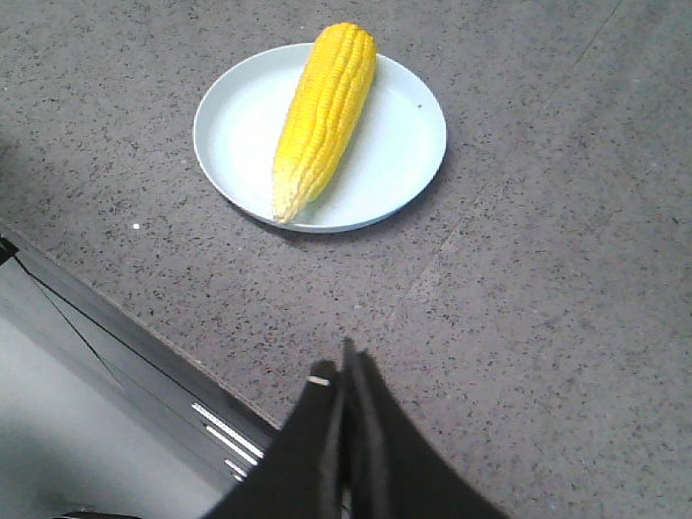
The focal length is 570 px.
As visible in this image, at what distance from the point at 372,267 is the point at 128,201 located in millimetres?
176

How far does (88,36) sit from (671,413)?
51.6 cm

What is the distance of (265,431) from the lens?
1.134 ft

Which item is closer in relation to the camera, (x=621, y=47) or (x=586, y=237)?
(x=586, y=237)

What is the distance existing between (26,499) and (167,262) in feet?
2.945

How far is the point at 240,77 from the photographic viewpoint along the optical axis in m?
0.446

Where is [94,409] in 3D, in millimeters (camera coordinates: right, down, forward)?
(-483, 287, 1106)

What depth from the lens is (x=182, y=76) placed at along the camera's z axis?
18.37 inches

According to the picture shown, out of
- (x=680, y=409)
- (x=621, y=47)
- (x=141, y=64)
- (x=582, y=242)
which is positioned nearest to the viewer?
(x=680, y=409)

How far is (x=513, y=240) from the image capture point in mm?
393

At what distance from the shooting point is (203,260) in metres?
0.374

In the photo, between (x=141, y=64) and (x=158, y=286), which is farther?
(x=141, y=64)

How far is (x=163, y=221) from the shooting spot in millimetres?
389

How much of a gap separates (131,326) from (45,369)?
925 mm

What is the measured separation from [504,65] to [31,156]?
382mm

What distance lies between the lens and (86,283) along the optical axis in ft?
1.181

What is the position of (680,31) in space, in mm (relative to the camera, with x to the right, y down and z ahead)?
(304, -207, 524)

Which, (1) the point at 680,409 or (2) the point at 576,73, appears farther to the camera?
(2) the point at 576,73

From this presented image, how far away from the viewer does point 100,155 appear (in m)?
0.417

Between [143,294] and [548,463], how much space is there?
0.256 metres

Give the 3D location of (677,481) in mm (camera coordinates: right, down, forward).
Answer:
(177, 119, 315)

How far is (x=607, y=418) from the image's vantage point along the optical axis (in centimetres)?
33.1

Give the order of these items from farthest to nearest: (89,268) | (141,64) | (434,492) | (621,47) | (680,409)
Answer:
(621,47) → (141,64) → (89,268) → (680,409) → (434,492)
